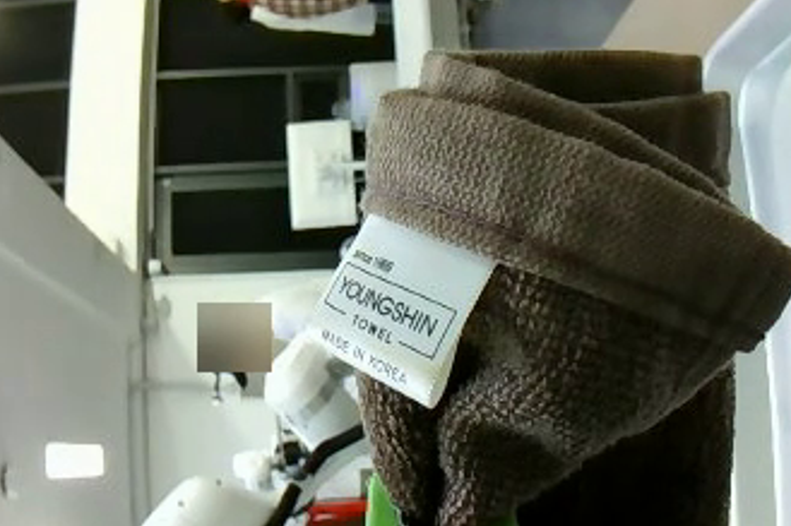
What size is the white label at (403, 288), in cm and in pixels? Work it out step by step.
Real span ≈ 2.0 cm
Opposite edges: (369, 374), (425, 236)
Span in the image = √((425 − 369)² + (374 − 236)²) = 149 px
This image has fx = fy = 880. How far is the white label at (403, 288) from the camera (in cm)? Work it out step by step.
Depth = focal length × real span ÷ span in the image = 880 × 2.0 ÷ 149 = 11.8 cm
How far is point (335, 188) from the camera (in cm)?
516.4
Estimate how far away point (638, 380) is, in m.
0.109
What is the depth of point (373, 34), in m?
5.338
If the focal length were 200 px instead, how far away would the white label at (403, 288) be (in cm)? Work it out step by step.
Depth = focal length × real span ÷ span in the image = 200 × 2.0 ÷ 149 = 2.7 cm
